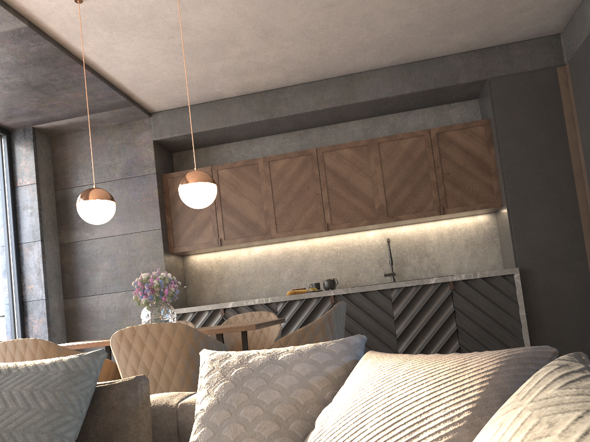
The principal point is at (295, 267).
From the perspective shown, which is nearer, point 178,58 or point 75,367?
point 75,367

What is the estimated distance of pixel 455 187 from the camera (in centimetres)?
492

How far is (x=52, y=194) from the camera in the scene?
552cm

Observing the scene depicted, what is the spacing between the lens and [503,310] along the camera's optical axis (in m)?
4.56

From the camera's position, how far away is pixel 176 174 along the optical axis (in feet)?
17.9

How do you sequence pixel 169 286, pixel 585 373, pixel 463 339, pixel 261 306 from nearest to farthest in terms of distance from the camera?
pixel 585 373 → pixel 169 286 → pixel 463 339 → pixel 261 306

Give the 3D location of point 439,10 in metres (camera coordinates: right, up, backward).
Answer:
(1.16, 2.06, -4.08)

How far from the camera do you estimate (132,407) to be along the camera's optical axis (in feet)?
4.71

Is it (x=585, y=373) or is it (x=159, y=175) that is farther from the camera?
(x=159, y=175)

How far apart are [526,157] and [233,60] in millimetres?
2793

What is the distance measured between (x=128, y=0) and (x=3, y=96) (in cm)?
185

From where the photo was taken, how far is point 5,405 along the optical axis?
1.35 m

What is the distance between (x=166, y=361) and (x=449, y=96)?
163 inches

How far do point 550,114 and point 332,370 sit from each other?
14.1 ft

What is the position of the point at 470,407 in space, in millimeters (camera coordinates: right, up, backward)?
(320, -256, -929)

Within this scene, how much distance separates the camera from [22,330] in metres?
5.13

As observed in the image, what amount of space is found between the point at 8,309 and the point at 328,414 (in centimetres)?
485

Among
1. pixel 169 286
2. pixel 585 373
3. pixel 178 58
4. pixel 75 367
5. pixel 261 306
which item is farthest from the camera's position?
pixel 261 306

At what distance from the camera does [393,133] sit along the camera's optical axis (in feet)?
17.7

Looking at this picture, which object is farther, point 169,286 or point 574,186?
point 574,186

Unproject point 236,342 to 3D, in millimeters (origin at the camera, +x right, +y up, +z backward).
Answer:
(-439, -561, -3821)

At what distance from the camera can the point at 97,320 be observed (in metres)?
5.38

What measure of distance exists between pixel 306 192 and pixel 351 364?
3.93 m
